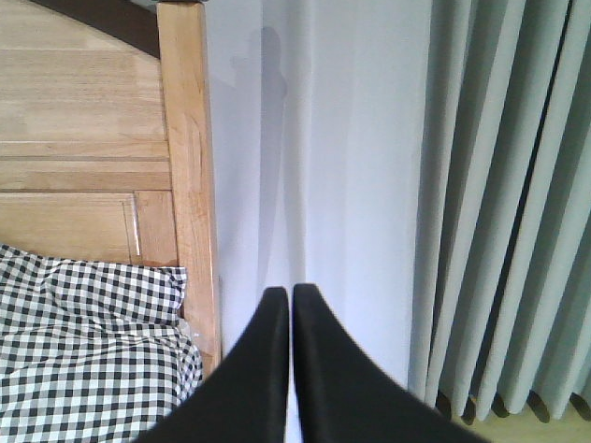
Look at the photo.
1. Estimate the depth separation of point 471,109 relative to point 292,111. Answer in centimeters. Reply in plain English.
Point 471,109 is more remote from the camera than point 292,111 by 13.6 centimeters.
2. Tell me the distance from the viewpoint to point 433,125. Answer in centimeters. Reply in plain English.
Point 433,125 sits 94.2 centimeters from the camera.
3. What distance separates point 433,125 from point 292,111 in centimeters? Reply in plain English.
The Euclidean distance from point 433,125 to point 292,111 measures 31.2 centimeters.
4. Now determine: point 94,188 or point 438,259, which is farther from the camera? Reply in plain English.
From the camera's viewpoint, the farther of point 94,188 and point 438,259 is point 438,259.
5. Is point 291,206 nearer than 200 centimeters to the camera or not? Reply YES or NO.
YES
